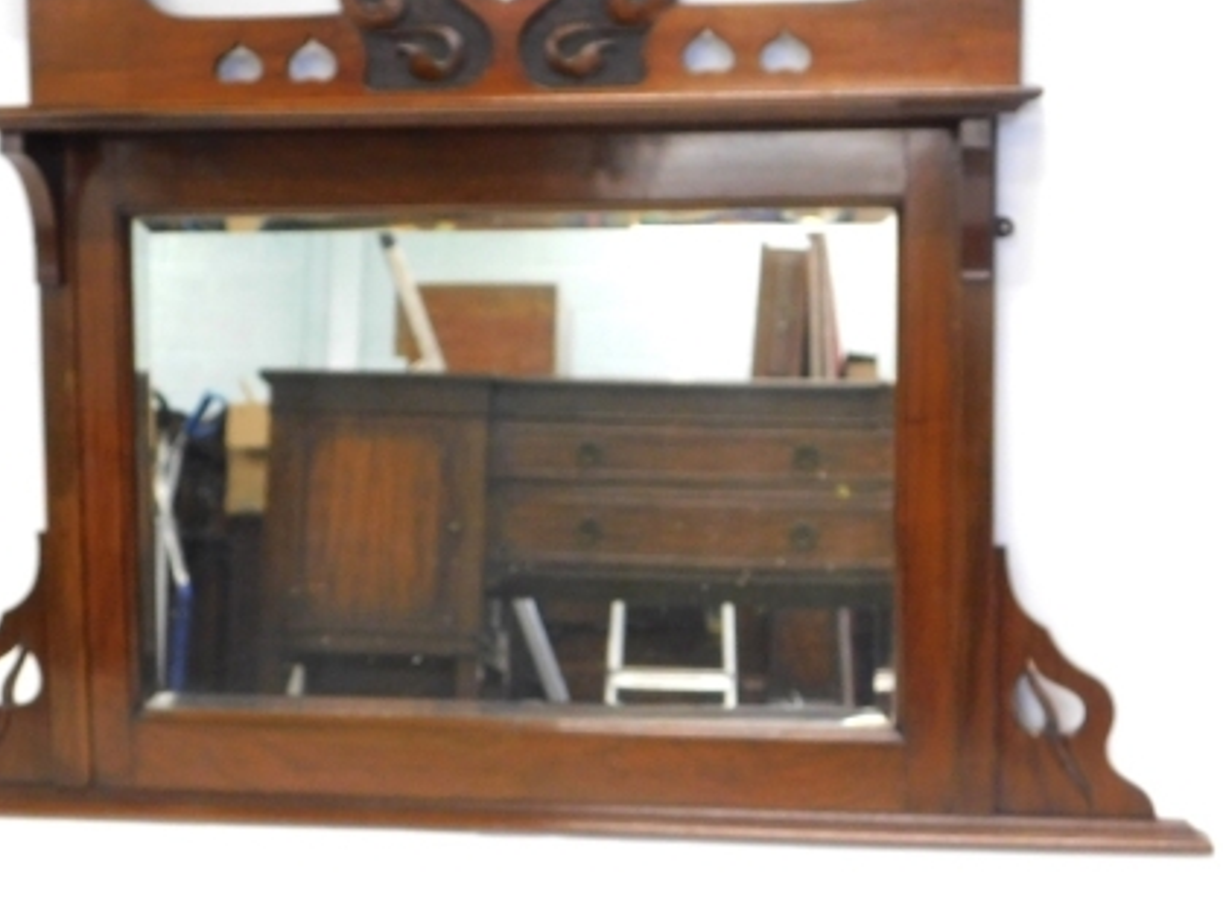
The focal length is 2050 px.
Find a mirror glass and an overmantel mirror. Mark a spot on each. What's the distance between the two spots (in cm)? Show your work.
Mirror glass: pixel (518, 465), depth ≈ 196.7 cm
Overmantel mirror: pixel (532, 406), depth ≈ 196.1 cm
Gap in the image plane ≈ 5.8 cm
Depth gap = 196.7 − 196.1 = 0.6 cm
Distance = √(gap in the image plane² + depth gap²) = √(5.8² + 0.6²) = 5.8 cm
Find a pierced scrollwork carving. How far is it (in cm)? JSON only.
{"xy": [477, 24], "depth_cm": 188.2}
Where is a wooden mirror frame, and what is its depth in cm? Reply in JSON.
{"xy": [529, 150], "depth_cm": 189.2}
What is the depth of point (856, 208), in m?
1.877
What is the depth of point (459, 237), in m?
1.940
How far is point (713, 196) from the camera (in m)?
1.881
